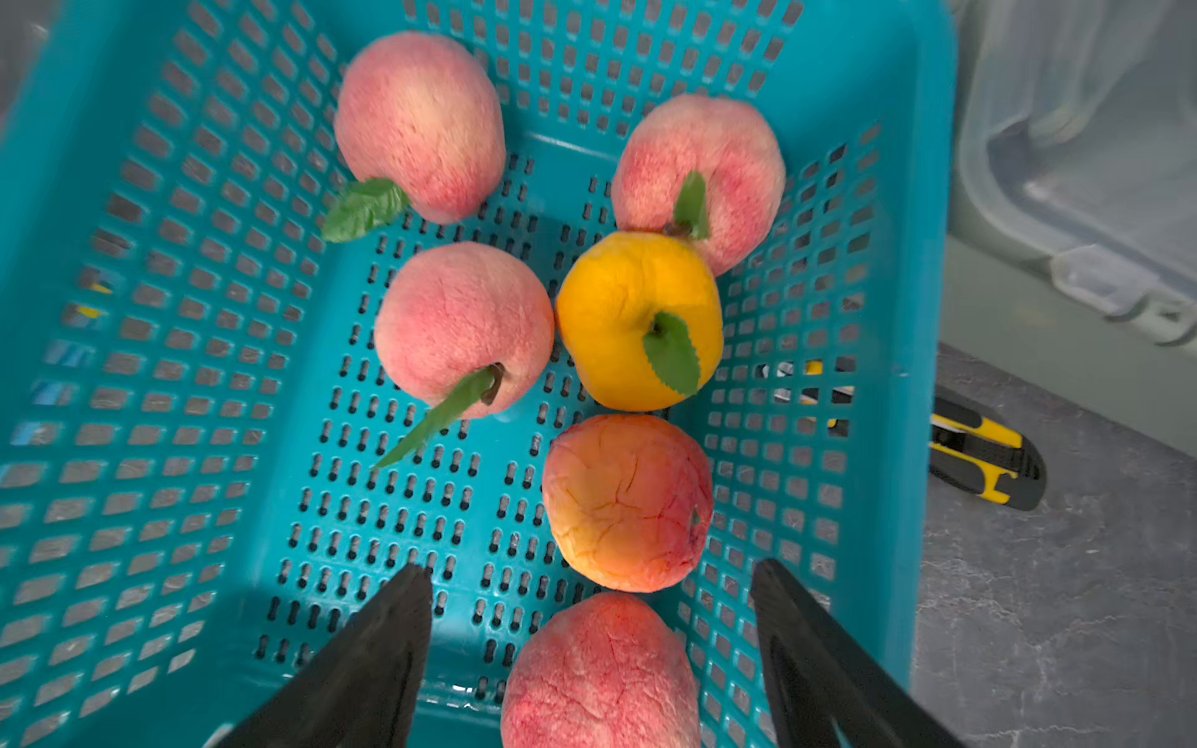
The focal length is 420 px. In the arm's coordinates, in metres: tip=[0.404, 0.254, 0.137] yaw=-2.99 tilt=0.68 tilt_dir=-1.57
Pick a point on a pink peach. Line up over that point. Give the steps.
Pink peach: pixel (598, 674)
Where the gripper would land: (571, 543)
Gap right in the image: about 0.010 m
Gap up in the image: about -0.040 m
Image right, in the arm's axes = (cos(yaw), sin(yaw)) = (cos(-2.99), sin(-2.99)) = (-0.989, -0.151)
Image up, in the arm's axes = (-sin(yaw), cos(yaw)) = (0.151, -0.989)
Move = gap right * image right + gap up * image up = 0.010 * (-0.989, -0.151) + (-0.040) * (0.151, -0.989) = (-0.016, 0.038) m
New position = tip + move = (0.404, 0.254) + (-0.016, 0.038) = (0.388, 0.292) m
Length of the move = sqrt((-0.016)^2 + 0.038^2) = 0.041 m
Lined up before moving (within 0.02 m)? 0.041 >= 0.02, so no
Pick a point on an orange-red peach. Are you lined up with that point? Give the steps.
Orange-red peach: pixel (626, 502)
Where the gripper would land: (571, 543)
Gap right in the image: about 0.019 m
Gap up in the image: about 0.015 m
Image right, in the arm's axes = (cos(yaw), sin(yaw)) = (cos(-2.99), sin(-2.99)) = (-0.989, -0.151)
Image up, in the arm's axes = (-sin(yaw), cos(yaw)) = (0.151, -0.989)
Move = gap right * image right + gap up * image up = 0.019 * (-0.989, -0.151) + 0.015 * (0.151, -0.989) = (-0.017, -0.018) m
New position = tip + move = (0.404, 0.254) + (-0.017, -0.018) = (0.387, 0.236) m
Length of the move = sqrt((-0.017)^2 + (-0.018)^2) = 0.025 m
Lined up (within 0.02 m)? 0.025 >= 0.02, so no
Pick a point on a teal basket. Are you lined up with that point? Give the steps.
Teal basket: pixel (161, 323)
Where the gripper would land: (571, 543)
Gap right in the image: about -0.140 m
Gap up in the image: about 0.069 m
Image right, in the arm's axes = (cos(yaw), sin(yaw)) = (cos(-2.99), sin(-2.99)) = (-0.989, -0.151)
Image up, in the arm's axes = (-sin(yaw), cos(yaw)) = (0.151, -0.989)
Move = gap right * image right + gap up * image up = -0.140 * (-0.989, -0.151) + 0.069 * (0.151, -0.989) = (0.149, -0.047) m
New position = tip + move = (0.404, 0.254) + (0.149, -0.047) = (0.553, 0.207) m
Length of the move = sqrt(0.149^2 + (-0.047)^2) = 0.156 m
Lined up (within 0.02 m)? 0.156 >= 0.02, so no
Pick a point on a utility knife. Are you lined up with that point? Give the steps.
Utility knife: pixel (985, 454)
Where the gripper would land: (571, 543)
Gap right in the image: about 0.228 m
Gap up in the image: about 0.033 m
Image right, in the arm's axes = (cos(yaw), sin(yaw)) = (cos(-2.99), sin(-2.99)) = (-0.989, -0.151)
Image up, in the arm's axes = (-sin(yaw), cos(yaw)) = (0.151, -0.989)
Move = gap right * image right + gap up * image up = 0.228 * (-0.989, -0.151) + 0.033 * (0.151, -0.989) = (-0.221, -0.067) m
New position = tip + move = (0.404, 0.254) + (-0.221, -0.067) = (0.183, 0.187) m
Length of the move = sqrt((-0.221)^2 + (-0.067)^2) = 0.231 m
Lined up (within 0.02 m)? 0.231 >= 0.02, so no
